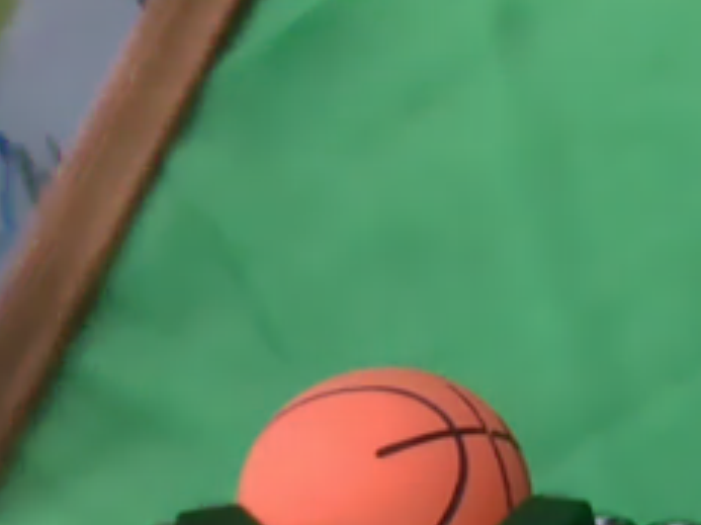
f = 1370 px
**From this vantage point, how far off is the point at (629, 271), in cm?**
about 46.7 cm

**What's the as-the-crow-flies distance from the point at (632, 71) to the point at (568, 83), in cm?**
about 2.2 cm

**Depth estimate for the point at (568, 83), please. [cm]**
about 47.0 cm

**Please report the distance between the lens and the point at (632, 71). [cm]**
about 46.3 cm

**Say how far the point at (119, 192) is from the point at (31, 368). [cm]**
about 7.5 cm

